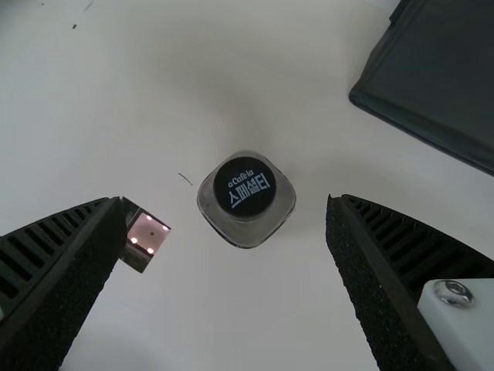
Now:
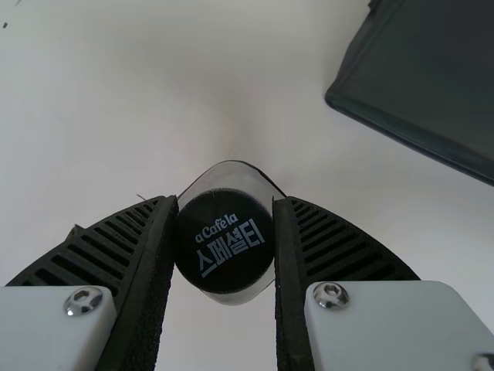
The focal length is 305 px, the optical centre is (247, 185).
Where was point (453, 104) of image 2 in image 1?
[465, 98]
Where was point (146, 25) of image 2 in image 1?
[193, 29]
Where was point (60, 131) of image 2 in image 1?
[113, 116]
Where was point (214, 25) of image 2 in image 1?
[252, 31]
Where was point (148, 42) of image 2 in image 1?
[194, 43]
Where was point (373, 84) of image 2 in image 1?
[394, 82]
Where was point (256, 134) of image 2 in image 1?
[286, 126]
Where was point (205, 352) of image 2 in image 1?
[232, 318]
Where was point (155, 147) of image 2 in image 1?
[196, 133]
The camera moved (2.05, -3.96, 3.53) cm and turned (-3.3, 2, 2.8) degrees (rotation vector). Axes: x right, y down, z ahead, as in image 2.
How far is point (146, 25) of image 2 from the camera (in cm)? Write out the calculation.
Match in image 1: (193, 29)
Lens distortion: small
Corrected for the turn = (193, 29) rotated by (3.3, -2, -2.8) degrees = (172, 8)
Parallax in x = 172 − 146 = 26 px
Pixels from centre = 172 − 247 = -75 px
Depth = (focal length × move right − pixels from centre × move ahead) ÷ parallax = (305 × 2.05 − (-75) × 3.53) ÷ 26 = (625.25 − (-264.75)) ÷ 26 = 890 ÷ 26 = 34.2 cm
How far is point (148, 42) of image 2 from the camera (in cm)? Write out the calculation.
Match in image 1: (194, 43)
Lens distortion: small
Corrected for the turn = (194, 43) rotated by (3.3, -2, -2.8) degrees = (174, 23)
Parallax in x = 174 − 148 = 26 px
Pixels from centre = 174 − 247 = -73 px
Depth = (focal length × move right − pixels from centre × move ahead) ÷ parallax = (305 × 2.05 − (-73) × 3.53) ÷ 26 = (625.25 − (-257.69)) ÷ 26 = 882.94 ÷ 26 = 34.0 cm
